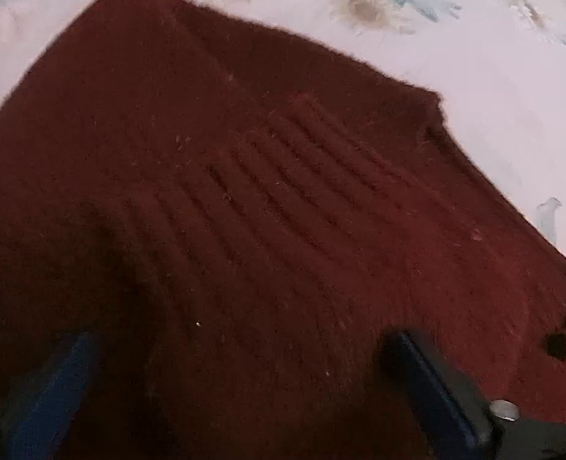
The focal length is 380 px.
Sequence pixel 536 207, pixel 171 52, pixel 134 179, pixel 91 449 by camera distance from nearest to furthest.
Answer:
1. pixel 91 449
2. pixel 134 179
3. pixel 171 52
4. pixel 536 207

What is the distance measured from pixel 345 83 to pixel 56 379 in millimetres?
167

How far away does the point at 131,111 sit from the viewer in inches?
5.55

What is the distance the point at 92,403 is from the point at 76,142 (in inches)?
3.87

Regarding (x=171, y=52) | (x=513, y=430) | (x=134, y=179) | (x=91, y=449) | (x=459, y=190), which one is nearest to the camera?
(x=513, y=430)

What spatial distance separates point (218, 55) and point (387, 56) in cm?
10.6

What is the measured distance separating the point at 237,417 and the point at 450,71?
0.774ft

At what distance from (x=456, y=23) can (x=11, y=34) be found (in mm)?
315

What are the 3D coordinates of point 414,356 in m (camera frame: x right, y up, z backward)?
(0.035, -0.033, -0.092)

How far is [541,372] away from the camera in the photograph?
159 mm

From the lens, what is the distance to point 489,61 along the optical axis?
0.789 ft

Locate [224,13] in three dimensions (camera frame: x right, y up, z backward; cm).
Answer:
(-3.1, 12.3, -18.7)

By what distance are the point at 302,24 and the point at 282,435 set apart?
0.676 feet

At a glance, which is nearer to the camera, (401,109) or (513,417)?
(513,417)

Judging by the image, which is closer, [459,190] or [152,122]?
[152,122]

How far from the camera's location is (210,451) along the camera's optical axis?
0.090 metres

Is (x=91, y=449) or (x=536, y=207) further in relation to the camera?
(x=536, y=207)

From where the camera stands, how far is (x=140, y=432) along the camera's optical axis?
94 mm

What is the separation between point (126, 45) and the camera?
152mm

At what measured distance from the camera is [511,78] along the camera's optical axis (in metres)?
0.243

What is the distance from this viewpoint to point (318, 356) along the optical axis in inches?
4.00

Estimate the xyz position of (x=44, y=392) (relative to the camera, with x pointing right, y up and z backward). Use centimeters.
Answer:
(-5.1, -3.6, -6.5)

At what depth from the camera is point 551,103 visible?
0.829 feet
